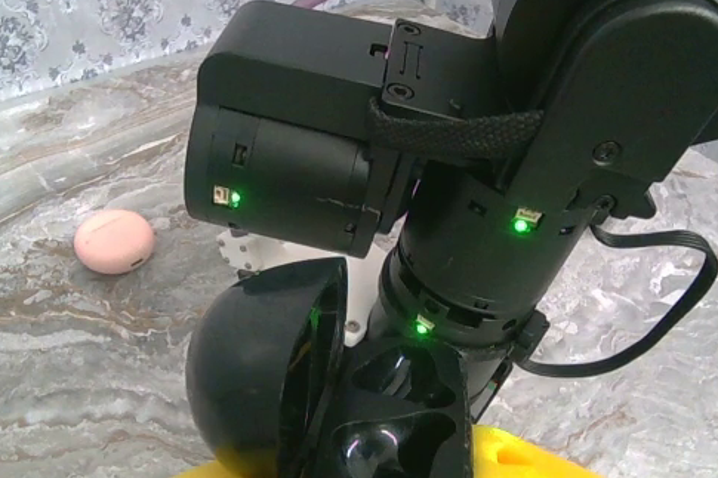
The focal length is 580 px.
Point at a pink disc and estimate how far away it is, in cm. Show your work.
Pixel: (114, 241)
Edge pixels: (73, 241), (154, 241)
Apparent size = 154 - 73 = 81 px
Physical size ~ 5.0 cm
Distance = focal length * physical size / apparent size = 580 * 5.0 / 81 = 35.8 cm
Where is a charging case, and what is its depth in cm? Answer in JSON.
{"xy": [391, 475], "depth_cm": 7.5}
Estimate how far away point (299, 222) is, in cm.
17.7
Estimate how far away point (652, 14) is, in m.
0.109
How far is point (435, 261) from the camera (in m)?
0.192
